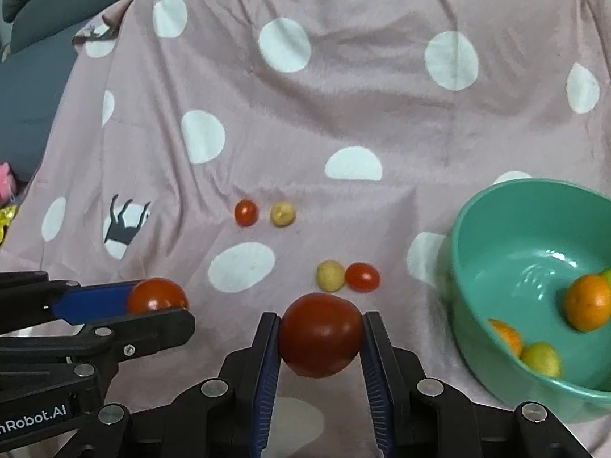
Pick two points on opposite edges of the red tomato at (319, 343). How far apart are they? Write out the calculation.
Real size ~ 2.9 cm
Edges: (316, 377), (325, 293)
Size in pixels = sqrt((325 - 316)**2 + (377 - 293)**2) = 84 px
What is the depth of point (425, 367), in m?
0.196
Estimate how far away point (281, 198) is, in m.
0.392
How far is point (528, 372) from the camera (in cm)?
14.5
